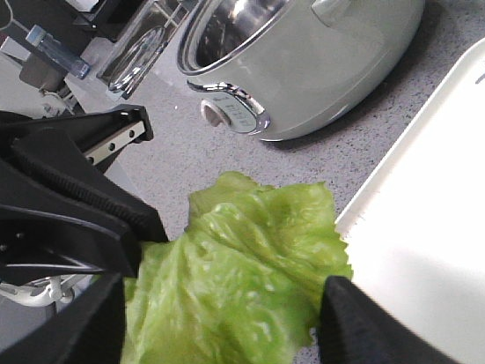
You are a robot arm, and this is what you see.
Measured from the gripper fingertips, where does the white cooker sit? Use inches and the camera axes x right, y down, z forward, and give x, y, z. (1.8, -5.6, 10.1)
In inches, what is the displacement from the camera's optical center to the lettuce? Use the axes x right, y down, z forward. (0.0, 1.1, 4.9)
